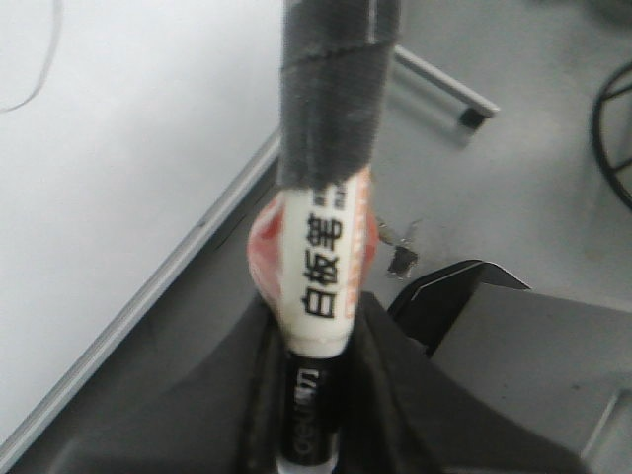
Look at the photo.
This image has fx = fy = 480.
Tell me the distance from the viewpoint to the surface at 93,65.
28.5 centimetres
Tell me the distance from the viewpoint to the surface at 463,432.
6.3 centimetres
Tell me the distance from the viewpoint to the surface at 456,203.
118.8 centimetres
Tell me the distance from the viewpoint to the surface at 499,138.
125.0 centimetres
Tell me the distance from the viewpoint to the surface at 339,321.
9.6 centimetres
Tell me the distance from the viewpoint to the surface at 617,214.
120.4 centimetres
